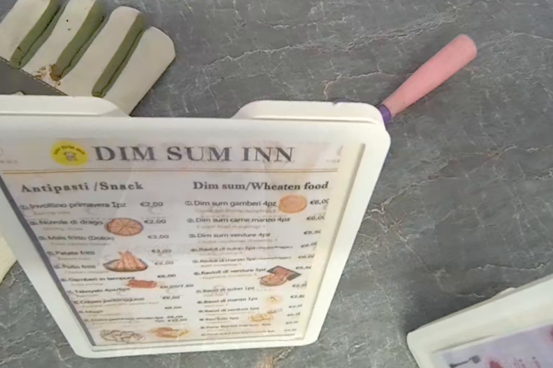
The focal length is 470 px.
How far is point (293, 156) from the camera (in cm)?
19.2
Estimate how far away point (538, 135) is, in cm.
46.0
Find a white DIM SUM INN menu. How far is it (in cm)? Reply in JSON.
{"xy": [180, 236], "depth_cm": 22.9}
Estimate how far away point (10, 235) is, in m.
0.213
